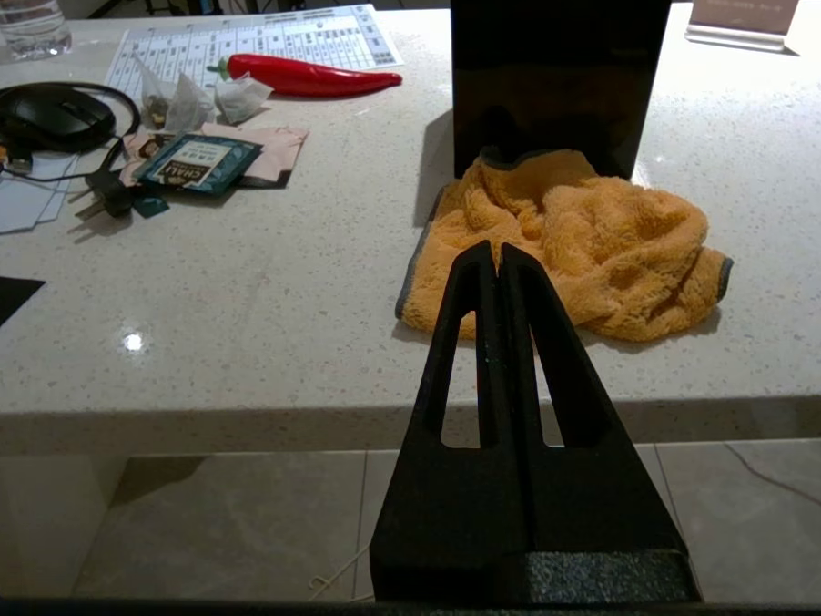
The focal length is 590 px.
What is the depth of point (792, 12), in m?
0.62
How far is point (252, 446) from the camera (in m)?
0.30
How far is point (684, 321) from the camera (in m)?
0.32
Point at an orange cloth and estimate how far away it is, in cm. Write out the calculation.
Location: (580, 237)
Edges: (421, 237), (717, 251)
Size in pixels = √((717 − 421)² + (251 − 237)²) = 296 px
Physical size ≈ 17.6 cm
Distance from the camera = focal length × physical size ÷ size in pixels = 590 × 17.6 ÷ 296 = 35.1 cm
